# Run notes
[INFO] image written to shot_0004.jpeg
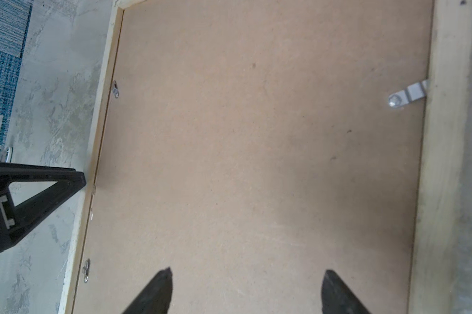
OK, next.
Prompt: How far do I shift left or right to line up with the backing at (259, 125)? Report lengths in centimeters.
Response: right by 1.2

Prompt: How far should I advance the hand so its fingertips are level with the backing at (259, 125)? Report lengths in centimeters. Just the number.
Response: 11.2

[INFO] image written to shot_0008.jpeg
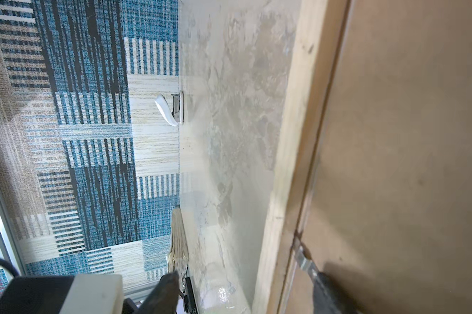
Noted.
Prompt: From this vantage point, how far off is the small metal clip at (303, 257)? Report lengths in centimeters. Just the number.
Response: 11.0

